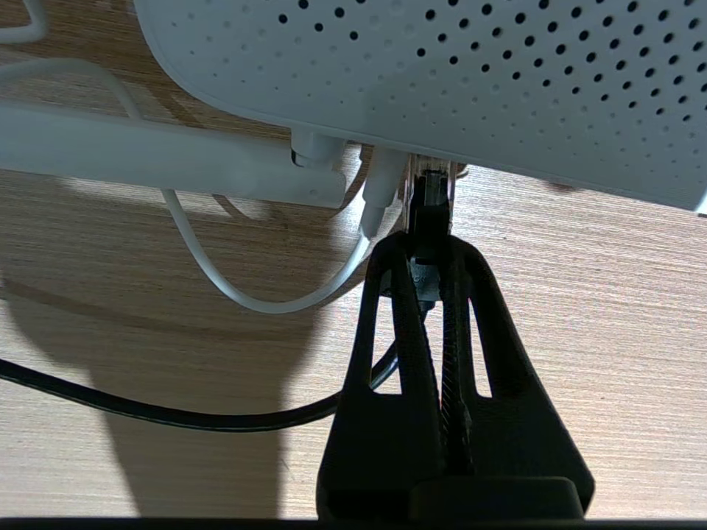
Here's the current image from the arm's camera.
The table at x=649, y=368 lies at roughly 19.5 centimetres from the camera.
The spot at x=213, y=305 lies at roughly 17.4 centimetres from the camera.
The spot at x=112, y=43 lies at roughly 12.9 centimetres from the camera.
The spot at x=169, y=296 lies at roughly 17.2 centimetres from the camera.
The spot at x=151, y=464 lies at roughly 22.4 centimetres from the camera.
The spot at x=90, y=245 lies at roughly 16.0 centimetres from the camera.
